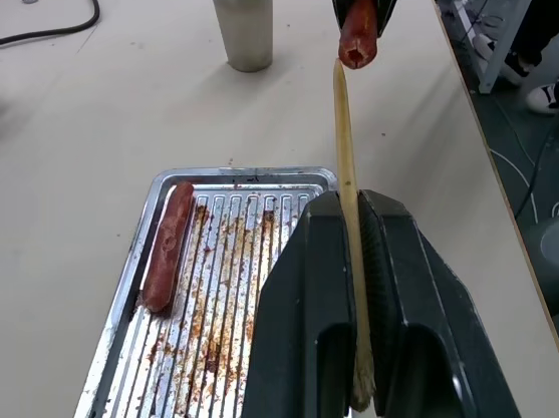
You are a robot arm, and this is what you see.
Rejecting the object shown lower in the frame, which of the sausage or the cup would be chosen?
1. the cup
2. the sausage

1

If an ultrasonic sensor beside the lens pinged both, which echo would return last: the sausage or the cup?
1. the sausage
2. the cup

2

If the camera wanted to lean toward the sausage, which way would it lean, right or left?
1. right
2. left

2

